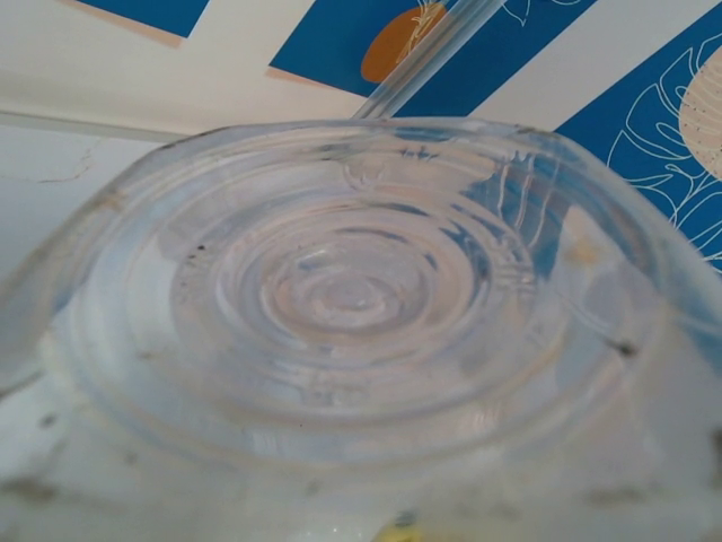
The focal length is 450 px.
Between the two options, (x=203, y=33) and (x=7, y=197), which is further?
(x=203, y=33)

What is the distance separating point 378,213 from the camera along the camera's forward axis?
22.3cm

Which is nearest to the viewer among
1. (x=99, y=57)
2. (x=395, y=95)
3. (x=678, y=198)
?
(x=99, y=57)

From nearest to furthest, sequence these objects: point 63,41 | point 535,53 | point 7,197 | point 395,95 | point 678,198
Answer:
point 7,197 → point 63,41 → point 678,198 → point 535,53 → point 395,95

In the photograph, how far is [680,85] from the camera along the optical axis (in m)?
0.581

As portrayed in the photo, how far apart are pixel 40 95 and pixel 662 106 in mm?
753

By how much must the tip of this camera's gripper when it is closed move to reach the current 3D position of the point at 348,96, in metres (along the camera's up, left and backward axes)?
(0.331, 0.025, -0.662)

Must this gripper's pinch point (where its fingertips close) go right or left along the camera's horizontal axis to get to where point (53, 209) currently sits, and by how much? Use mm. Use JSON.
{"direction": "left", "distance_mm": 289}

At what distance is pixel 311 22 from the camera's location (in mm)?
563

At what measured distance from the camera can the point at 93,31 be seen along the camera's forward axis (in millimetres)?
423

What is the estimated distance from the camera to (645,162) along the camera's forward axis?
61.4 cm

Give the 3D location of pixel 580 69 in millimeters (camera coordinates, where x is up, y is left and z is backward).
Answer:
(294, -320, -644)

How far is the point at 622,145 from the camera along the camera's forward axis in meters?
0.628

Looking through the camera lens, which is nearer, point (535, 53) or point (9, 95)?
point (9, 95)

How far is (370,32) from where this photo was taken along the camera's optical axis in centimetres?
64.0

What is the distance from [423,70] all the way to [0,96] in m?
0.592

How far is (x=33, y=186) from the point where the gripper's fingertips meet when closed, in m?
0.452

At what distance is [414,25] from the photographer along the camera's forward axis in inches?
26.73

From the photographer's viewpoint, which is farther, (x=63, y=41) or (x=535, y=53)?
(x=535, y=53)

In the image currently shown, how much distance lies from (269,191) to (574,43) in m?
0.625

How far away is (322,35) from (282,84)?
8.9cm

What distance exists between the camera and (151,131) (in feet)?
1.858

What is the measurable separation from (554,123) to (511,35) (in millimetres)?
155

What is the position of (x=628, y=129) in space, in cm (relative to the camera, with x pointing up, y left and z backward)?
(19.9, -37.7, -62.0)

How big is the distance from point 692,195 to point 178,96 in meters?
0.684

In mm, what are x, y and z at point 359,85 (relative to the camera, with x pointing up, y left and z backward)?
(311, 4, -744)
